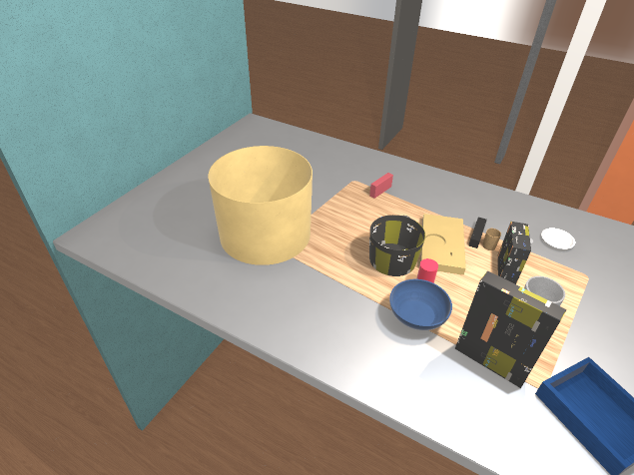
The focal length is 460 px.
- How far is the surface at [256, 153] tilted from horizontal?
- Around 89°
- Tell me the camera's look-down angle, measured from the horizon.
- Around 41°
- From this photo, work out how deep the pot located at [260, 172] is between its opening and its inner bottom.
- Around 0.164m
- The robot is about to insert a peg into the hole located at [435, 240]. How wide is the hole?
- Around 0.045m
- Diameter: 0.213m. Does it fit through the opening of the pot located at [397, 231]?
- No
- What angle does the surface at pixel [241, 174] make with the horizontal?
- Around 89°
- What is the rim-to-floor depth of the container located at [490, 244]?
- Around 0.036m
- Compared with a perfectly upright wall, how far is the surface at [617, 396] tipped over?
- Around 3°
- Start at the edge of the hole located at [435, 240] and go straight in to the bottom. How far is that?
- Around 0.005m
